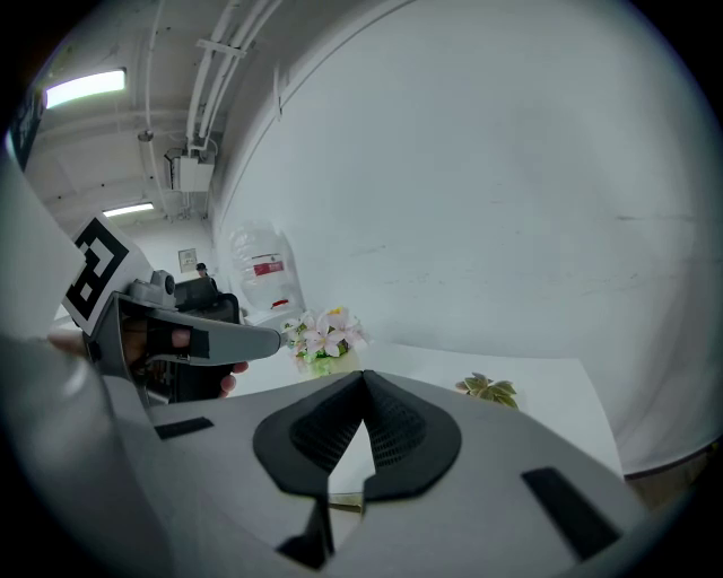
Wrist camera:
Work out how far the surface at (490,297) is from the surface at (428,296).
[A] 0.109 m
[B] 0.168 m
[B] 0.168 m
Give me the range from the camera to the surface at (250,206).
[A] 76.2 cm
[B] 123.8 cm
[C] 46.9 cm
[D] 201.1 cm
[B] 123.8 cm
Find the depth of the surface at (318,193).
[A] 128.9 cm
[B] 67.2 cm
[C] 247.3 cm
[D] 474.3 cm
[B] 67.2 cm
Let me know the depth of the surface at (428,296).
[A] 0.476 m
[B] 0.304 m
[A] 0.476 m
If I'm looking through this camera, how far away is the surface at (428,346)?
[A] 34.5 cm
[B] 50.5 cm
[B] 50.5 cm
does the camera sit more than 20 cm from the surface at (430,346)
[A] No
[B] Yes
[B] Yes
